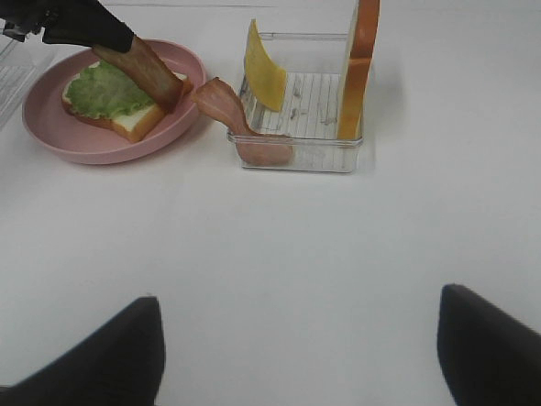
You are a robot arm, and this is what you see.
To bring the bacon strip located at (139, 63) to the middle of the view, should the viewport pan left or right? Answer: left
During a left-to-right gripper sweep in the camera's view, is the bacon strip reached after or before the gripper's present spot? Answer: before
